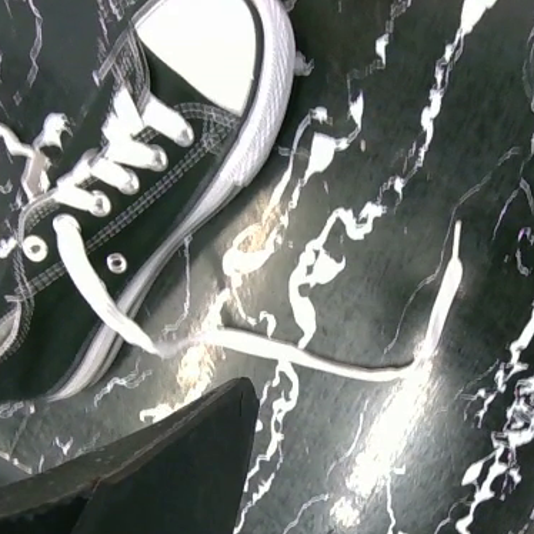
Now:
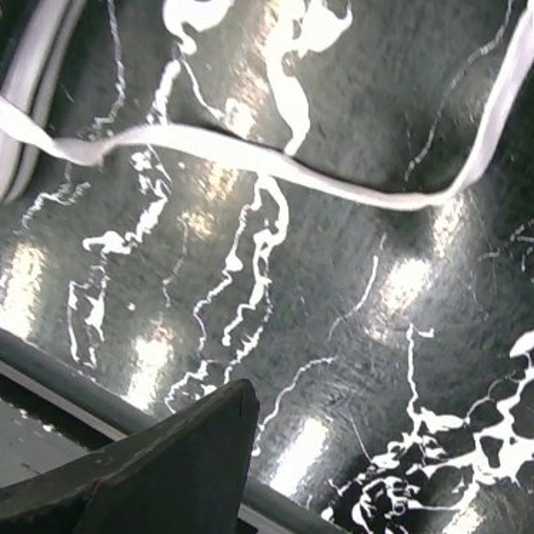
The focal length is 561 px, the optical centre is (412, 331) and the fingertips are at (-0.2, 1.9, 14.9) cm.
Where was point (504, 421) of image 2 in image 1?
out of view
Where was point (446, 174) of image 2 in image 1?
[409, 356]
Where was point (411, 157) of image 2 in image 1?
[385, 346]
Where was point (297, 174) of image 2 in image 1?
[306, 359]
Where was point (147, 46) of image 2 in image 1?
[208, 282]
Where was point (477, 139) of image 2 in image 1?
[427, 331]
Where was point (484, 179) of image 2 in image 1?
[434, 358]
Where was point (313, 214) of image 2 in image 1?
[316, 387]
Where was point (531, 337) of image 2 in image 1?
[476, 468]
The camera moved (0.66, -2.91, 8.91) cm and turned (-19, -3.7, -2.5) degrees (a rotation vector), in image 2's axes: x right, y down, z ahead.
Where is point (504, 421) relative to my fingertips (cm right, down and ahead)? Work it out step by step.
Same point in image 1: out of view, so can't triangulate
Depth ≈ 24.2 cm
Right of the camera = (x - centre x) × depth / focal length = (504 - 412) × 24.2 / 561 = 4.0 cm
Down from the camera = (y - centre y) × depth / focal length = (421 - 331) × 24.2 / 561 = 3.9 cm
Offset = (right, down, depth) - fingertips = (4.0, 3.9, 24.2) - (-0.2, 1.9, 14.9) = (4.2, 2.0, 9.3) cm
If I closed now, would that point be between the fingertips? no
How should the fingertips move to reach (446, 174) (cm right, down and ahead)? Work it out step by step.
Same point in image 1: (409, 356)
Lens distortion: small
Corrected for the turn = (409, 356) rotated by (19, 3.7, 2.5) degrees = (449, 166)
Disparity in y = 166 - 174 = -8 px, too small to triangulate
Depth ≈ 20.3 cm
Right of the camera = (x - centre x) × depth / focal length = (446 - 412) × 20.3 / 561 = 1.2 cm
Down from the camera = (y - centre y) × depth / focal length = (174 - 331) × 20.3 / 561 = -5.7 cm
Offset = (right, down, depth) - fingertips = (1.2, -5.7, 20.3) - (-0.2, 1.9, 14.9) = (1.4, -7.6, 5.4) cm
If I closed now, would that point be between the fingertips? no
